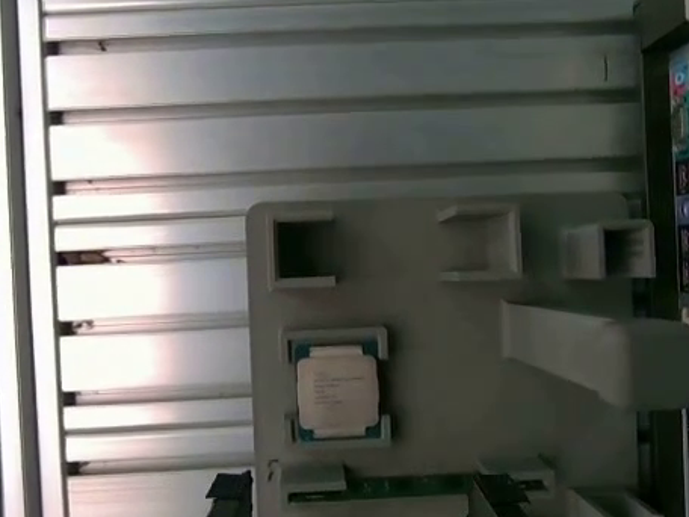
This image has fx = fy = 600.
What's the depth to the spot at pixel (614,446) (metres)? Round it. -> The spot at pixel (614,446) sits about 0.34 metres away.
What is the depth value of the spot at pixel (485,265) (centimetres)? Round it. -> It's about 34 centimetres away.
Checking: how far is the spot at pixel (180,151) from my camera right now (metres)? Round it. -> Looks like 0.33 metres.
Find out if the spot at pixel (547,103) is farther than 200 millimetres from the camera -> Yes.
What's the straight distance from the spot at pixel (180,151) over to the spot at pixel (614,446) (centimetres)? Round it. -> Roughly 30 centimetres in a straight line.
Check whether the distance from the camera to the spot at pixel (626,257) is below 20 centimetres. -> No.
